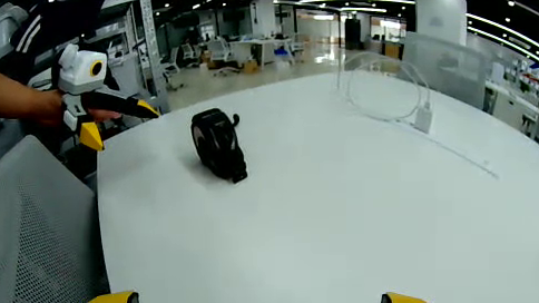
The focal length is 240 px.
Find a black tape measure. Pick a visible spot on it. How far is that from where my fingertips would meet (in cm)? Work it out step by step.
Where the fingertips would meet: at (267, 286), depth ≈ 12.5 cm
Black tape measure: at (211, 128), depth ≈ 30.1 cm
Ahead = object depth - fingertip depth = 30.1 - 12.5 = 17.6 cm
Right of the fingertips ≈ -6.9 cm
Down from the fingertips ≈ -12.8 cm
Distance = √(ahead² + right² + down²) = √(17.6² + (-6.9)² + (-12.8)²) = 22.8 cm
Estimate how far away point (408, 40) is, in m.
0.861
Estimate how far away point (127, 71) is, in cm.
102.0
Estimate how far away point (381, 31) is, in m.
4.396
